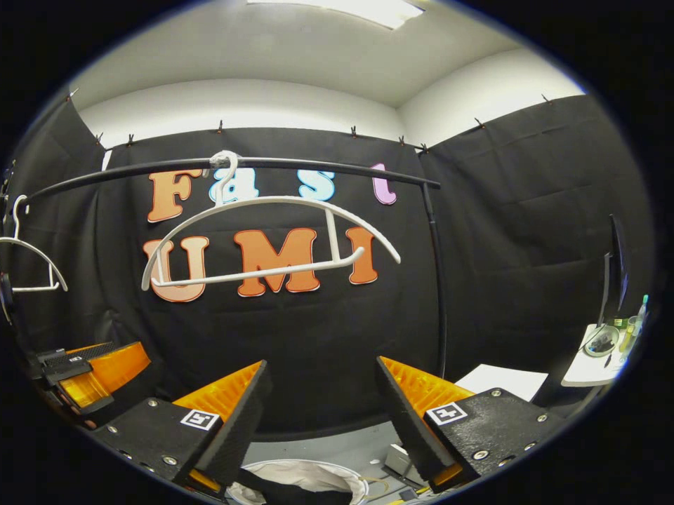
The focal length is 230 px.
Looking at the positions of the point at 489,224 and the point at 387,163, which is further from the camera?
the point at 387,163

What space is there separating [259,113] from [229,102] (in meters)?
0.346

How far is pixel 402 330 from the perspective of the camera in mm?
1161

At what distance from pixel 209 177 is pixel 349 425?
1.802 metres

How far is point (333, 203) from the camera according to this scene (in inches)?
44.69

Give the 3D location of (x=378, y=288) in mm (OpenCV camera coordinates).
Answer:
(212, 209, 1127)

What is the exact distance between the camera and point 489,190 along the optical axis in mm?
1078

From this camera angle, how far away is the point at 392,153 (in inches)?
56.32

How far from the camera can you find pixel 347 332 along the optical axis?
3.378ft

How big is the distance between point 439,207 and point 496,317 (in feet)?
2.946

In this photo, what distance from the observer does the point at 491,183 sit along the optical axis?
1056mm

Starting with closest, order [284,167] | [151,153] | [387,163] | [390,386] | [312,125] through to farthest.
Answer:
[390,386] < [284,167] < [151,153] < [387,163] < [312,125]

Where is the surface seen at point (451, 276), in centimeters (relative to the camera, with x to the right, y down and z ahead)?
(74.8, 17.2, 132.1)

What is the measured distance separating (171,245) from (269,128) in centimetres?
92.1

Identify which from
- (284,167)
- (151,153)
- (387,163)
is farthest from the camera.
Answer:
(387,163)

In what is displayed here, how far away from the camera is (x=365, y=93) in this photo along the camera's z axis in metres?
2.002

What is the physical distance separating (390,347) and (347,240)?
2.317 feet

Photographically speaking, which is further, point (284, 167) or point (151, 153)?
point (151, 153)

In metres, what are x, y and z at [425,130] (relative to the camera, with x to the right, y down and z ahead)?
(0.964, -1.468, 1.931)

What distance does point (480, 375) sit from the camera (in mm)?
752

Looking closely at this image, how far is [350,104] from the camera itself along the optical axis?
1.982 meters

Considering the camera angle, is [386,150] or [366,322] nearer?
[366,322]

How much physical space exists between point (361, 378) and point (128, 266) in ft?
4.431
